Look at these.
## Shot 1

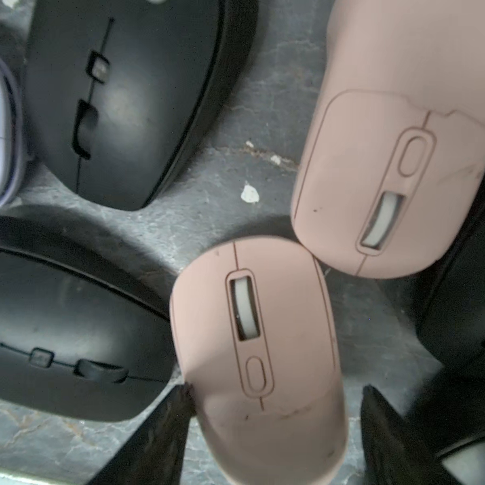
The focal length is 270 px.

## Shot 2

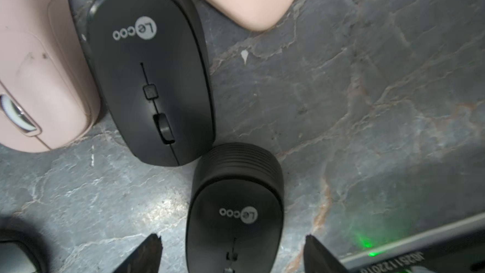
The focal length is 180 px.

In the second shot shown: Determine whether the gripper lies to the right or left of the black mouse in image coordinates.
right
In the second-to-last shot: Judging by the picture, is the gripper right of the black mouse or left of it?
right
